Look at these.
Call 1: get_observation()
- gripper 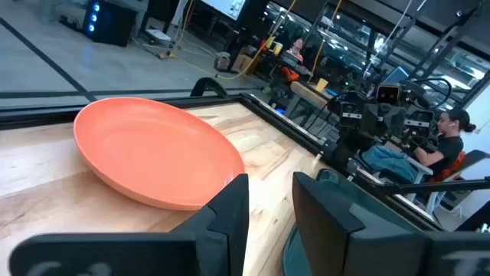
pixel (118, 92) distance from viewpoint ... 2.16 metres.
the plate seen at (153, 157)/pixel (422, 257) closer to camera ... Pixel (422, 257).
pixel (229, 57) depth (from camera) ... 4.68 metres.
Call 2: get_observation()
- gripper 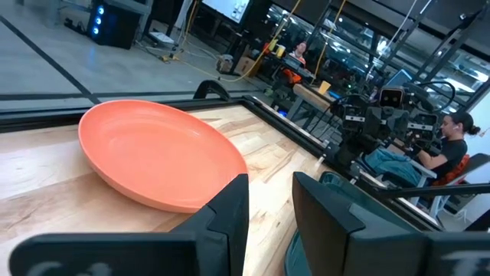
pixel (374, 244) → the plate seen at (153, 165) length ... 0.35 metres.
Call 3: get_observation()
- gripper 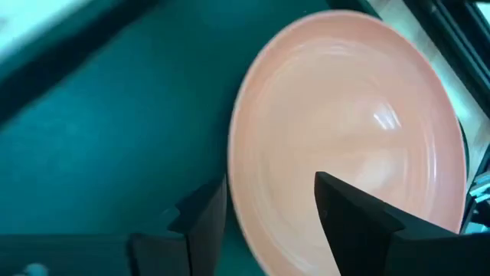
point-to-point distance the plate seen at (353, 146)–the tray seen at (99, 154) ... 0.20 metres.
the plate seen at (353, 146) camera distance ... 0.22 metres.
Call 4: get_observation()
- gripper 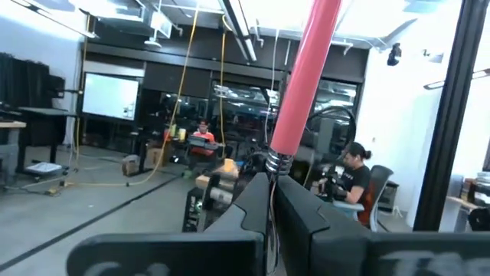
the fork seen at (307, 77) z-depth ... 0.09 metres.
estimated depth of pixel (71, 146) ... 4.61 metres.
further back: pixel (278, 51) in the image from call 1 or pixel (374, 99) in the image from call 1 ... Pixel (278, 51) in the image from call 1.
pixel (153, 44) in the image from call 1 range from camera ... 3.81 metres.
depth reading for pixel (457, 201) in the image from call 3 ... 0.24 metres.
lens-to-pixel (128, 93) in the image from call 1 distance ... 2.23 metres.
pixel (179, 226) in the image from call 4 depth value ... 2.76 metres.
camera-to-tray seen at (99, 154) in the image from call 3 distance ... 0.17 metres.
